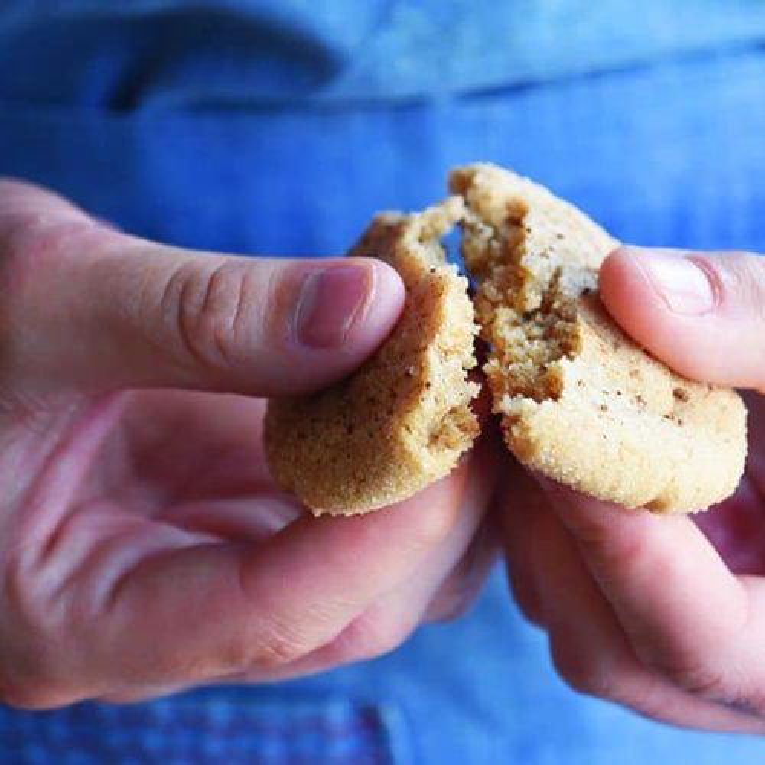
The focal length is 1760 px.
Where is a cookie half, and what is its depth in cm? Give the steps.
Location: (583, 361)
Edge pixels: (455, 172), (690, 508)
Apparent span = sqrt((690 - 455)^2 + (508 - 172)^2) = 410 px
Real span ≈ 6.0 cm
Depth = focal length * real span / apparent span = 1760 * 6.0 / 410 = 25.8 cm
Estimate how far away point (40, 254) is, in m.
0.279
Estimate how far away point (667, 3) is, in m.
0.322
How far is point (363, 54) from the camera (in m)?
0.319
